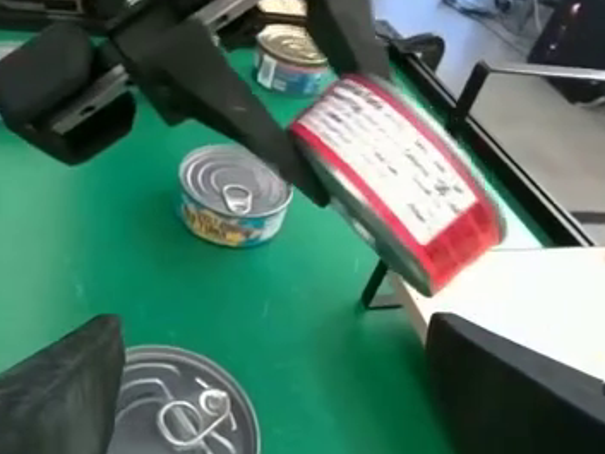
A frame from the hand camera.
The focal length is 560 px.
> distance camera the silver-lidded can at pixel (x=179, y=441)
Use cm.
22.1 cm
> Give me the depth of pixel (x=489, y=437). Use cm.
9.0 cm
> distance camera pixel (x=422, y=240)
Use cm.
17.4 cm
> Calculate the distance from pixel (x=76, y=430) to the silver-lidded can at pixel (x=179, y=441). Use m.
0.159 m
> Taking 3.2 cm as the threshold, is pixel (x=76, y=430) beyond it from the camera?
yep
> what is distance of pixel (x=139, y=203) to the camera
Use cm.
41.7 cm
